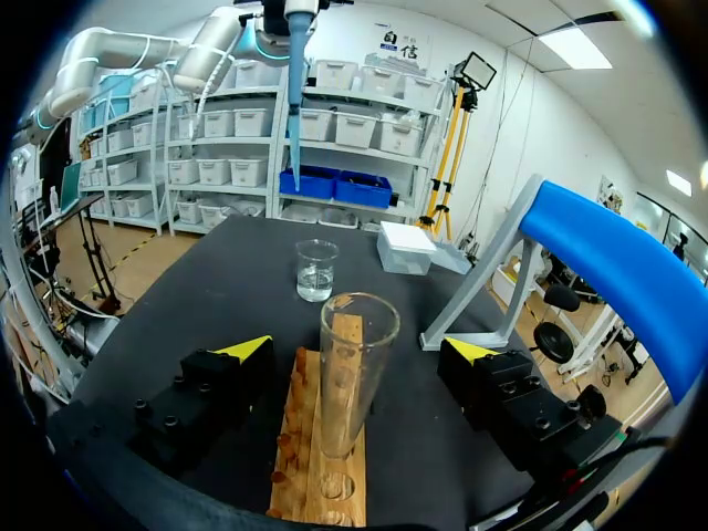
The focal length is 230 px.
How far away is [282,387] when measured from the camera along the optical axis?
22.5cm

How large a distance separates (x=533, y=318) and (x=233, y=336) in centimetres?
233.9

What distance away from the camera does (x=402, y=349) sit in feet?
1.013

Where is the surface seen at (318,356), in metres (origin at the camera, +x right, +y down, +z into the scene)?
(-0.049, 0.117, 0.260)

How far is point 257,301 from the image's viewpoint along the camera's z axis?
340mm

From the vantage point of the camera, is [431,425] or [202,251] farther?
[202,251]

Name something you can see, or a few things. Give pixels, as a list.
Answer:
- tube (357,371)

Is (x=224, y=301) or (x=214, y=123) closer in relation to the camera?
(x=224, y=301)

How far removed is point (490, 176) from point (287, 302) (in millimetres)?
2554

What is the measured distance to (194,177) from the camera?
65.28 inches

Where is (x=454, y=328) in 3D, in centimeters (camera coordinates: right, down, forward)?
(16.2, 11.8, 36.2)

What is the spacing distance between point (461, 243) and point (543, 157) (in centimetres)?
160.6

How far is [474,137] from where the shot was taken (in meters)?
1.935

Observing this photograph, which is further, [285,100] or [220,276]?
[285,100]

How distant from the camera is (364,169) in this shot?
2.138 metres

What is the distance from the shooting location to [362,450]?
0.376 feet

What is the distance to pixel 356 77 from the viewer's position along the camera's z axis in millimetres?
1467

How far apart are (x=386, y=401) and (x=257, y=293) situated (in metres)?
0.258
